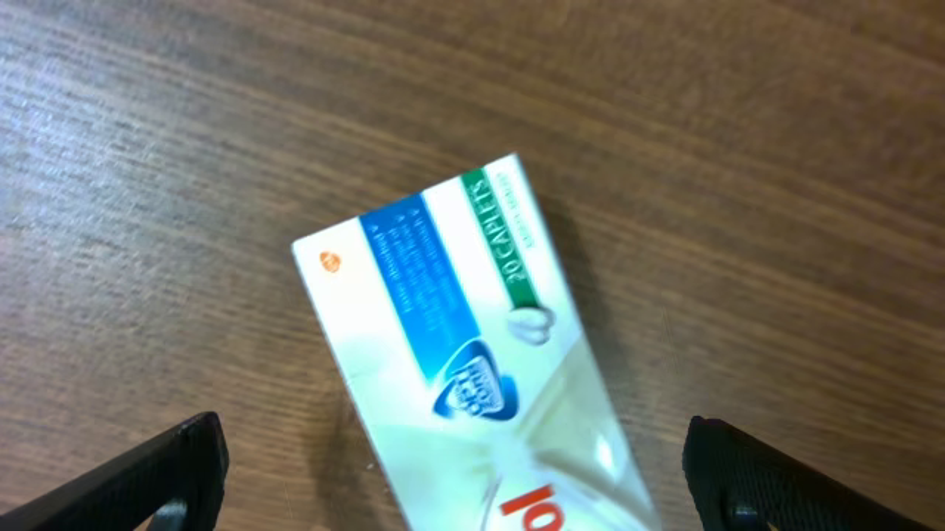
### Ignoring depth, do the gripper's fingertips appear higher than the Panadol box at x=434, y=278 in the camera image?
no

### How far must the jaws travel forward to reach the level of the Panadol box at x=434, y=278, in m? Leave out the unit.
0.018

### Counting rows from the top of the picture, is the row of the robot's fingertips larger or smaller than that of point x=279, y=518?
smaller

